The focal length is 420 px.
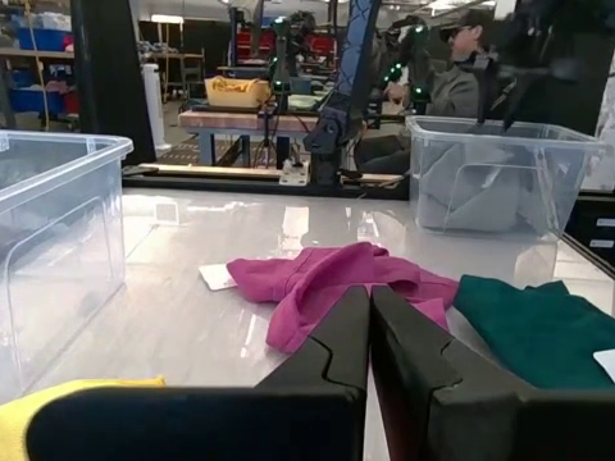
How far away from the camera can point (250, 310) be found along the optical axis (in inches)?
16.41

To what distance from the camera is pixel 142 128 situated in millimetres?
3505

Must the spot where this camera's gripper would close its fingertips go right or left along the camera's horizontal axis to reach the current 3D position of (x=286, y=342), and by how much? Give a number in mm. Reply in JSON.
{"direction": "left", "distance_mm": 34}

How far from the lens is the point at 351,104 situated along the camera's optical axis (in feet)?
2.293

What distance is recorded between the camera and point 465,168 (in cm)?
55.0

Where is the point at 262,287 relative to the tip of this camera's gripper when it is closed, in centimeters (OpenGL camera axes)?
(-6.2, -3.7, -31.4)

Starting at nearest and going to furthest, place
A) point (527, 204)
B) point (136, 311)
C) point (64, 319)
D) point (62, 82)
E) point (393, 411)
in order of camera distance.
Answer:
point (393, 411), point (64, 319), point (136, 311), point (527, 204), point (62, 82)

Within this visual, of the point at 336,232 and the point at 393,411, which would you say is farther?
the point at 336,232

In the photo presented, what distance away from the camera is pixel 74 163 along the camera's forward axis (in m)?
0.328

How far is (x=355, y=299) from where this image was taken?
3.77 inches

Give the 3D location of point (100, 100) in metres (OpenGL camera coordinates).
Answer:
(-1.564, 0.986, -3.241)

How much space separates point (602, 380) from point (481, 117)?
1.348ft

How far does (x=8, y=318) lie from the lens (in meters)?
0.286

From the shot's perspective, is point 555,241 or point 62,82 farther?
point 62,82

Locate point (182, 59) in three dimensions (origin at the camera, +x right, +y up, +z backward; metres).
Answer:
(-1.235, 1.699, -4.210)

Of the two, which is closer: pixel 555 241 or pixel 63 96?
pixel 555 241

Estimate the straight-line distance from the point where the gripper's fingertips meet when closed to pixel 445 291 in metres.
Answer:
0.305

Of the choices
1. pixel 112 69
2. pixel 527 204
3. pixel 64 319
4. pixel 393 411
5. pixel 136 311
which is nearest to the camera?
pixel 393 411

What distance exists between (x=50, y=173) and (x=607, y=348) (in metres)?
0.462

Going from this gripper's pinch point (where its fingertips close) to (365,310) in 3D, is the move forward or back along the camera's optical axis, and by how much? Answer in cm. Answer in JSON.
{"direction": "back", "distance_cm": 2.1}

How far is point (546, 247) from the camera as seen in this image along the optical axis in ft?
1.865

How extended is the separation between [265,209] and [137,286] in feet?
0.902

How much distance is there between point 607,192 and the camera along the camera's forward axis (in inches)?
28.75

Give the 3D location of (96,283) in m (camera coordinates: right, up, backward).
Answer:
(-0.197, -0.050, -0.400)

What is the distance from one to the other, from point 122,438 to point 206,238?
55.0cm

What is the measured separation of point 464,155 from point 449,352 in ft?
1.711

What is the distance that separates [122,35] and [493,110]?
11.072ft
